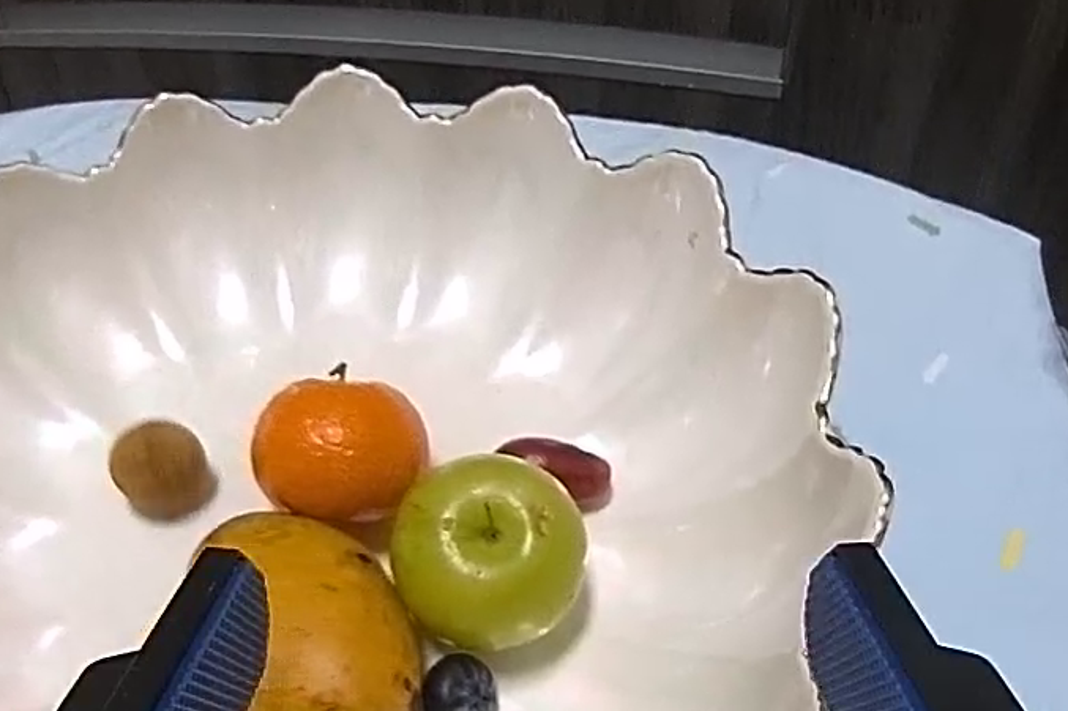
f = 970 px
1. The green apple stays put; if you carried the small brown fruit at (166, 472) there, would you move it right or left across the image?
Right.
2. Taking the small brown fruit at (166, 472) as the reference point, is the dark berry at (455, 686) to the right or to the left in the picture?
Right.
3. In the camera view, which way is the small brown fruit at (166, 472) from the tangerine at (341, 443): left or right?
Left.
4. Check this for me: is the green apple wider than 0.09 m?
No.
